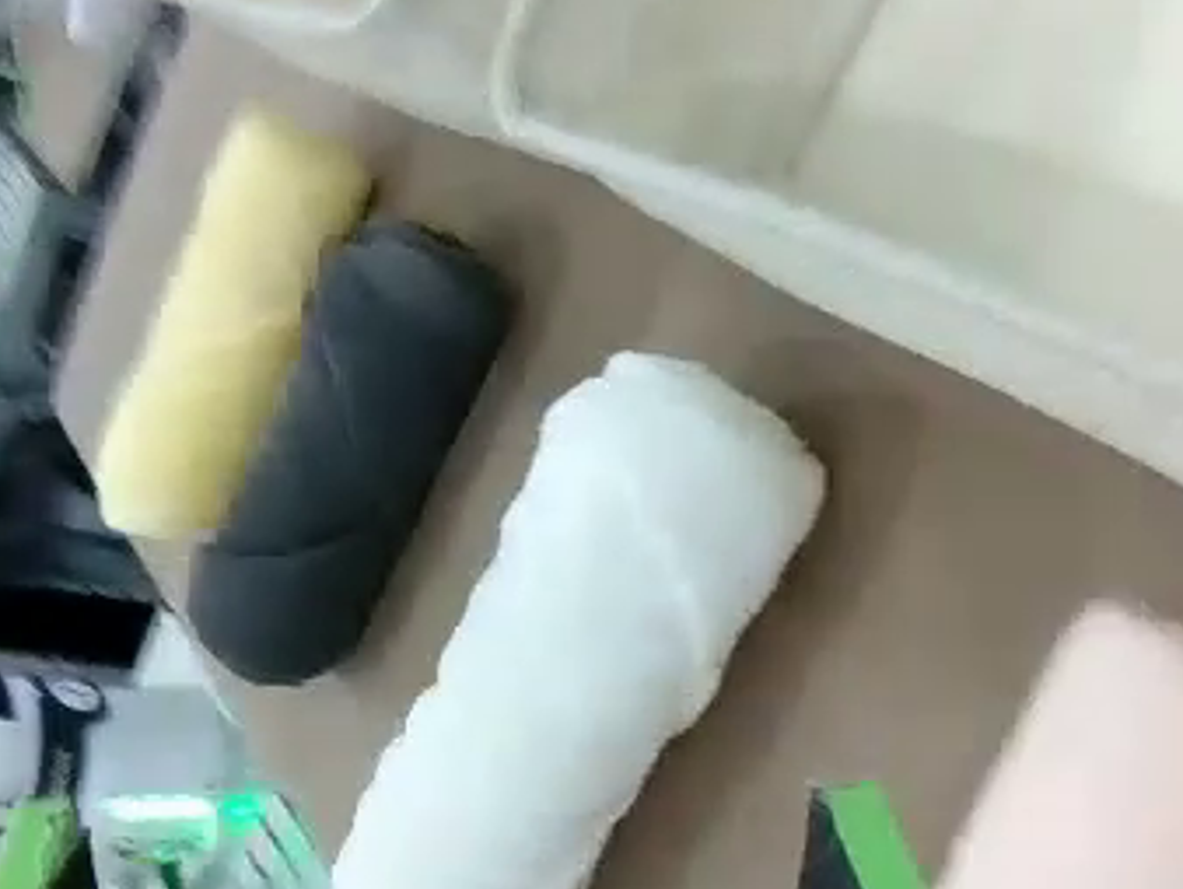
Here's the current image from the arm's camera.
Input: Is the strip of image to the left of the yellow towel at pixel (285,190) wider than the strip to its right?
Output: No.
Input: Splitting the photo down the middle, which half would be wrong to throw away if the part of the pale pink towel at pixel (1163,803) is needed, left or right?
Output: Right.
